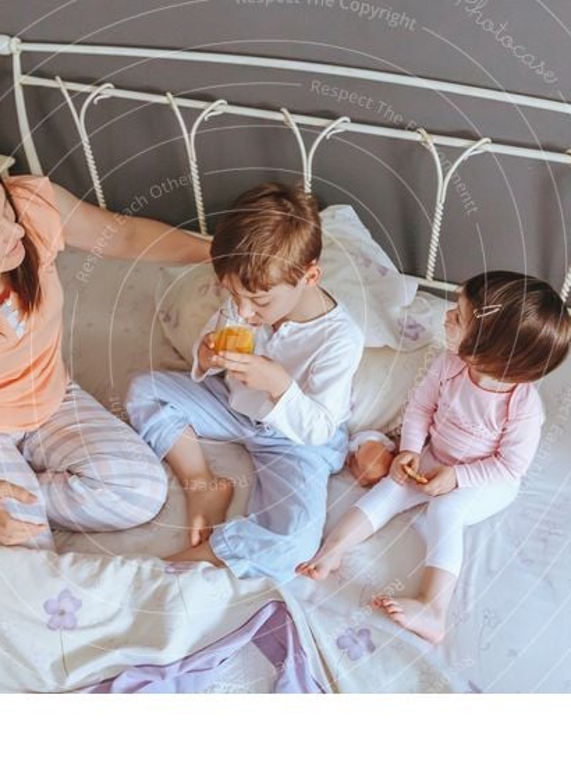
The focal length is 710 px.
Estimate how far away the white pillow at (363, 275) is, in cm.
104.9
